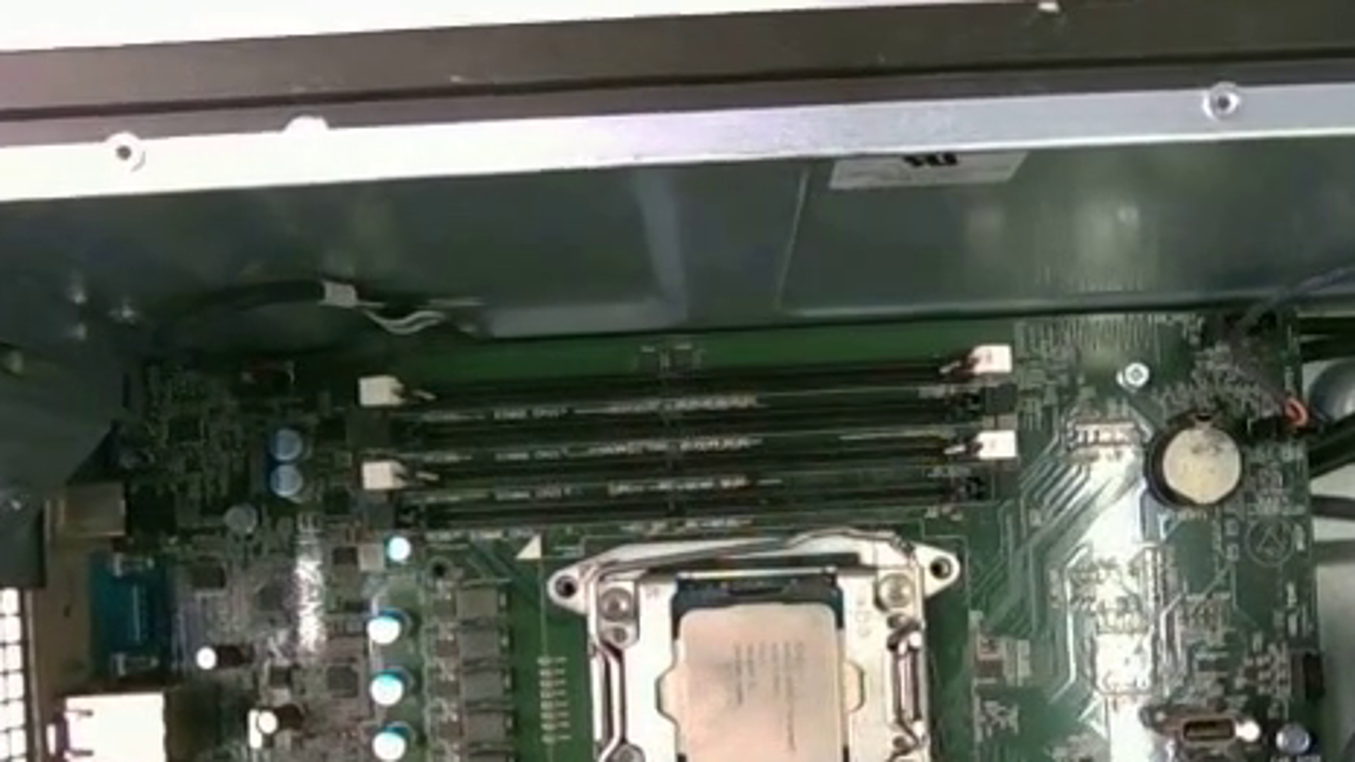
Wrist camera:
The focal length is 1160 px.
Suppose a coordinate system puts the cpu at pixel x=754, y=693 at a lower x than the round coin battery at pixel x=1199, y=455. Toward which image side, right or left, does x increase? right
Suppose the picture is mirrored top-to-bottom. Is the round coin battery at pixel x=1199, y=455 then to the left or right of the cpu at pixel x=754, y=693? right
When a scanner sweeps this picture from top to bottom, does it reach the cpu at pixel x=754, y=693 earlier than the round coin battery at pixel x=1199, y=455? no
